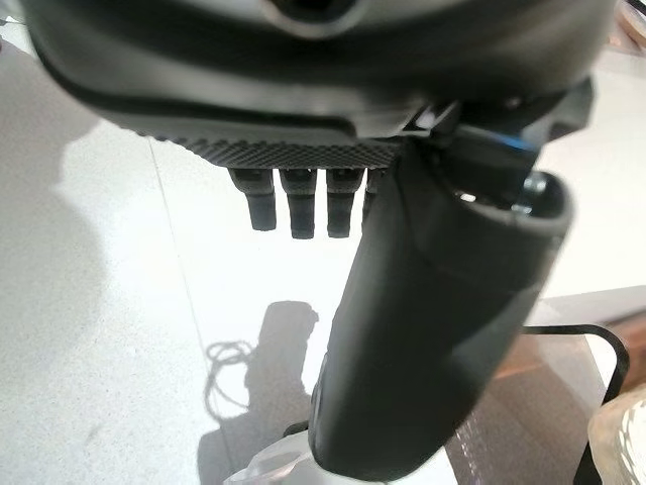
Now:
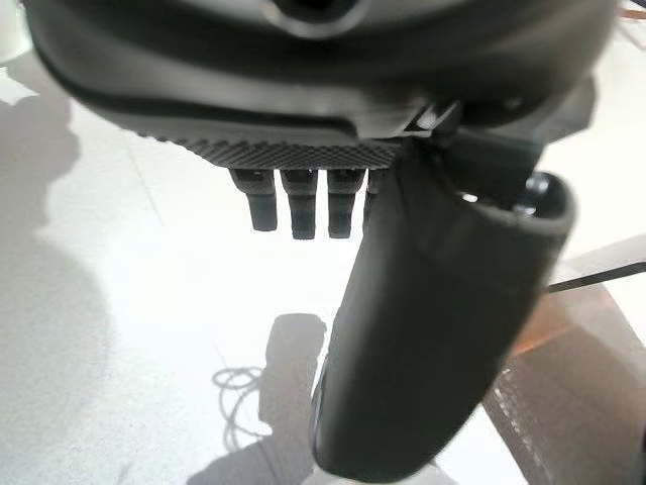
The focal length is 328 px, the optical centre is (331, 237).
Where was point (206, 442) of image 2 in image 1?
[173, 417]
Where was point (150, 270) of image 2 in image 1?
[147, 247]
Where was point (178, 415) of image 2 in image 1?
[152, 388]
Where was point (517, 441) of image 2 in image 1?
[463, 464]
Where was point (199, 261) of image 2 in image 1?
[194, 246]
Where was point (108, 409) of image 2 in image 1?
[89, 372]
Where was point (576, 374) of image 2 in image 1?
[534, 411]
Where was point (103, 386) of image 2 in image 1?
[87, 350]
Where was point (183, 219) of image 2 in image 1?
[185, 203]
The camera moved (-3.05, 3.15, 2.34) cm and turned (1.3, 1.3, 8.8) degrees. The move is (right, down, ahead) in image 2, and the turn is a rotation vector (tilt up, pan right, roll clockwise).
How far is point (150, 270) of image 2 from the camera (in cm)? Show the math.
Same point in image 1: (147, 247)
Lens distortion: small
Corrected for the turn = (147, 247) rotated by (-1.3, -1.3, -8.8) degrees = (141, 284)
Parallax in y = 284 - 270 = 14 px
Pixels from centre = 284 - 237 = 47 px
Depth = (focal length * move down - pixels from centre * move ahead) / parallax = (328 * 3.15 - 47 * 2.34) / 14 = (1033.2 - 109.98) / 14 = 923.22 / 14 = 65.9 cm
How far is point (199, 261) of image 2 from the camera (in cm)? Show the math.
Same point in image 1: (194, 246)
Lens distortion: small
Corrected for the turn = (194, 246) rotated by (-1.3, -1.3, -8.8) degrees = (189, 275)
Parallax in y = 275 - 261 = 14 px
Pixels from centre = 275 - 237 = 38 px
Depth = (focal length * move down - pixels from centre * move ahead) / parallax = (328 * 3.15 - 38 * 2.34) / 14 = (1033.2 - 88.92) / 14 = 944.28 / 14 = 67.4 cm
